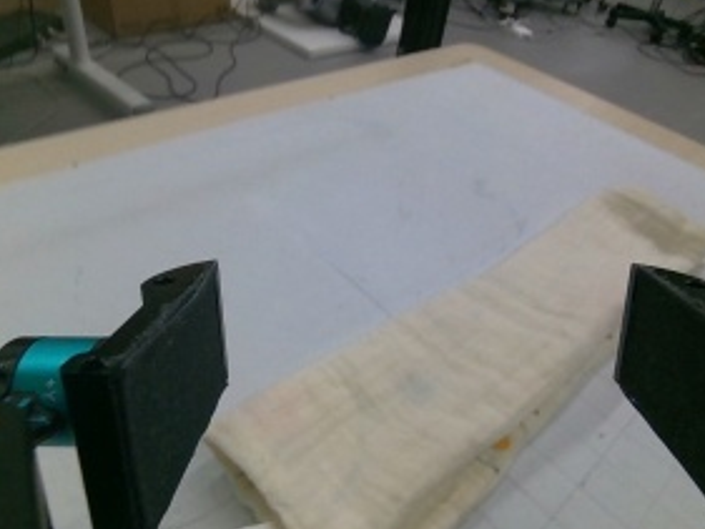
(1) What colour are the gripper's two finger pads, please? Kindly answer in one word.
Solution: Black
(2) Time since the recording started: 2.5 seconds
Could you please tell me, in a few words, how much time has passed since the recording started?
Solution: 2.5 seconds
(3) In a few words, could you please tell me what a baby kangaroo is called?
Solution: A joey
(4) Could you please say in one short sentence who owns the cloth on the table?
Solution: I can't tell from the photo who owns the cloth.
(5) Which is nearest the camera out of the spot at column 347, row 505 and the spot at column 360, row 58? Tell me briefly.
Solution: The closer one is the spot at column 347, row 505.
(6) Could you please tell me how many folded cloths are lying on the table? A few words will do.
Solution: One folded cloth
